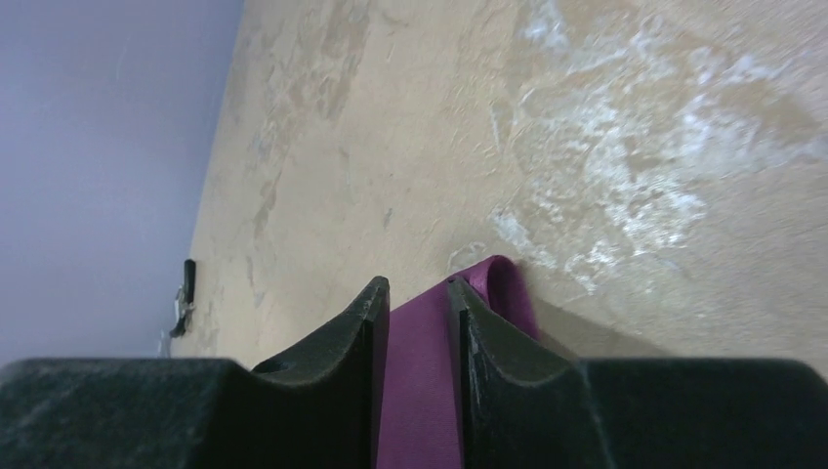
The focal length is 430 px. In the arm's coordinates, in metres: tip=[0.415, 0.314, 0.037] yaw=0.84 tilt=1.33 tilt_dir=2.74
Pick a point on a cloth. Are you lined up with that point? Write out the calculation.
Cloth: at (418, 420)
Where the gripper would land if it went straight down: (464, 290)
Error right in the picture ≈ -0.030 m
Error up in the picture ≈ -0.049 m
Picture right, in the arm's axes = (cos(yaw), sin(yaw)) = (cos(0.84), sin(0.84)) = (0.667, 0.745)
Picture up, in the arm's axes = (-sin(yaw), cos(yaw)) = (-0.745, 0.667)
Move = error right × picture right + error up × picture up = -0.030 × (0.667, 0.745) + (-0.049) × (-0.745, 0.667) = (0.016, -0.055) m
Goal = tip + move = (0.415, 0.314) + (0.016, -0.055) = (0.431, 0.259) m
Length of the move = √(0.016² + (-0.055)²) = 0.057 m
Lined up (within 0.02 m)? 0.057 ≥ 0.02, so no
